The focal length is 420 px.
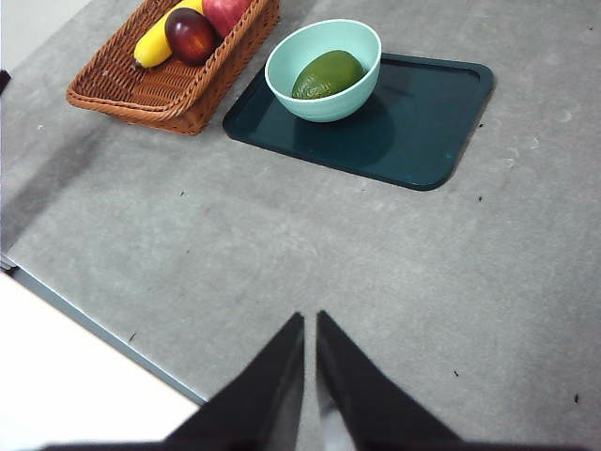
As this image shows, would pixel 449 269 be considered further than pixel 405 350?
Yes

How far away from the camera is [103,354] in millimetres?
379

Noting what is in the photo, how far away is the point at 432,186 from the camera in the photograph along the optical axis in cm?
37.9

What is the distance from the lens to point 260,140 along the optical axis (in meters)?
0.47

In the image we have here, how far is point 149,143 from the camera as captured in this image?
516 mm

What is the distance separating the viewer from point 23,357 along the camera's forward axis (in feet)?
1.31

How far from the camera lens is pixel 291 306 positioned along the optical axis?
35.6cm

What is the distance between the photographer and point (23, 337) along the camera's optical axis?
411 mm

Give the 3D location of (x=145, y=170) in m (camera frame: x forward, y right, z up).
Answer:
(0.492, -0.189, 0.062)

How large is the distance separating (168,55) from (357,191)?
344 millimetres

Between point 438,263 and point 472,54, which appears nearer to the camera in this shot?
point 438,263

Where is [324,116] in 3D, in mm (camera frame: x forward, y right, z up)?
(424, 17, 108)

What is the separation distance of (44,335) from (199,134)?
0.26 meters

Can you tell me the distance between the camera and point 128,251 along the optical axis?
0.43m

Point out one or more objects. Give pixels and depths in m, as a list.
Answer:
- single dark tray (423, 132): 0.416 m

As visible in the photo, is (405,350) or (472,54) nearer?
(405,350)

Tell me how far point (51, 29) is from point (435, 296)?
2.571 feet

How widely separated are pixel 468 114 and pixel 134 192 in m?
0.36
